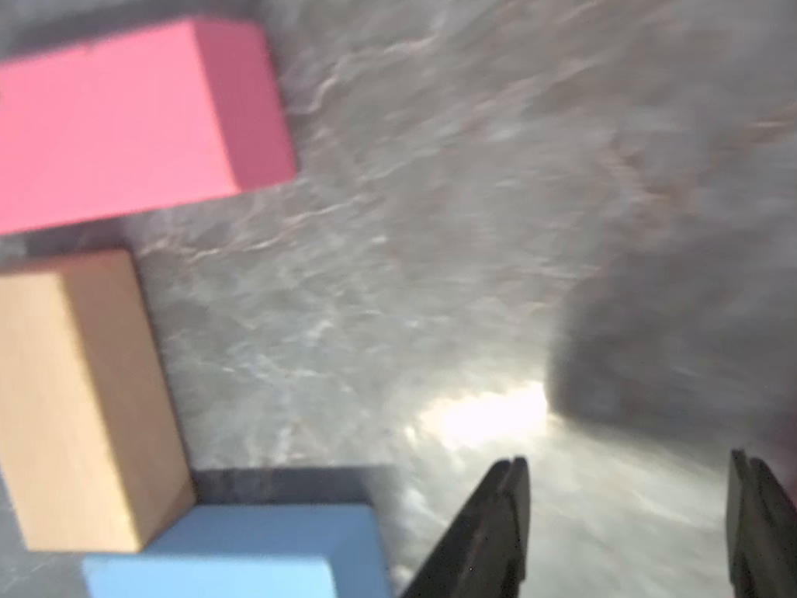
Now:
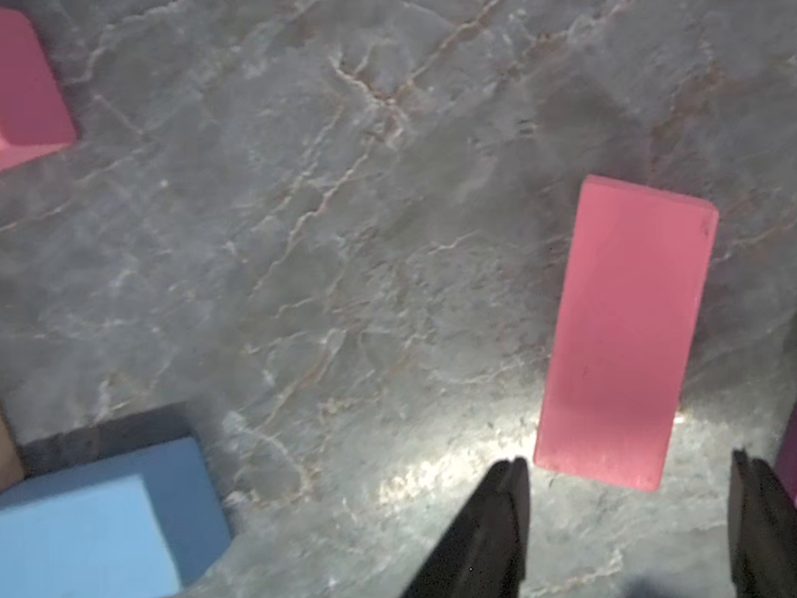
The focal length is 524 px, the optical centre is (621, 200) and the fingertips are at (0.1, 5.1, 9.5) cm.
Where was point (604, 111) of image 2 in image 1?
out of view
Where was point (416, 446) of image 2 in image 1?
[608, 567]
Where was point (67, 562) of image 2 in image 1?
out of view
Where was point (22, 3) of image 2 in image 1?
[257, 15]
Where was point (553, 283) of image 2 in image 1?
out of view
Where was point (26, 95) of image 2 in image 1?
[258, 129]
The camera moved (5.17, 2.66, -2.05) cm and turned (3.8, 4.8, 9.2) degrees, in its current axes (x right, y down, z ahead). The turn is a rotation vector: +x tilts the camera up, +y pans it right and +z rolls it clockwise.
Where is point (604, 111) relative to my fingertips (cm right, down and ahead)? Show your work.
In image 1: out of view, so can't triangulate
Depth by eye ≈ 12.0 cm
Right of the camera = (x - centre x) * depth / focal length = (604 - 621) * 12.0 / 524 = -0.4 cm
Down from the camera = (y - centre y) * depth / focal length = (111 - 200) * 12.0 / 524 = -2.0 cm
Offset = (right, down, depth) - fingertips = (-0.4, -2.0, 12.0) - (0.1, 5.1, 9.5) = (-0.5, -7.1, 2.5) cm
Between the fingers? no
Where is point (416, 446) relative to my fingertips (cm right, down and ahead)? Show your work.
In image 1: (608, 567)
Lens distortion: small
With the camera's turn undone = (608, 567) rotated by (-3.8, -4.8, -9.2) degrees = (627, 622)
Disparity in x = 627 - 416 = 211 px
Pixels from centre = 627 - 621 = 6 px
Depth = (focal length * move right - pixels from centre * move ahead) / disparity = (524 * 5.17 - 6 * (-2.05)) / 211 = (2709.08 - (-12.3)) / 211 = 2721.38 / 211 = 12.9 cm
Right of the camera ≈ -5.1 cm
Down from the camera ≈ 5.7 cm
Offset = (right, down, depth) - fingertips = (-5.1, 5.7, 12.9) - (0.1, 5.1, 9.5) = (-5.2, 0.6, 3.4) cm
Between the fingers? no
